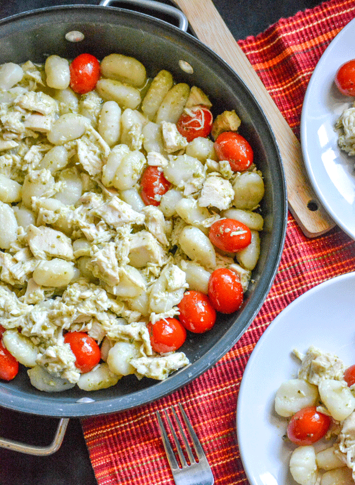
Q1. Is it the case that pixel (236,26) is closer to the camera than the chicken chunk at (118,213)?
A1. no

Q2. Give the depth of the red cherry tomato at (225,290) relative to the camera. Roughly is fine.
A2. The depth is 41 cm.

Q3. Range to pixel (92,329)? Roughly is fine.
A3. Close to 42 cm.

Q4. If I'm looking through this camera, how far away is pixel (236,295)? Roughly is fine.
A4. It's roughly 41 cm from the lens.

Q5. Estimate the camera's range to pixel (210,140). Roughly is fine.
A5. 45 cm.

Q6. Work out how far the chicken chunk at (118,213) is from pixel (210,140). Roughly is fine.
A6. Just about 8 cm.

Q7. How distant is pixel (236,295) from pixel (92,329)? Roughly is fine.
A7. Best guess: 9 cm.

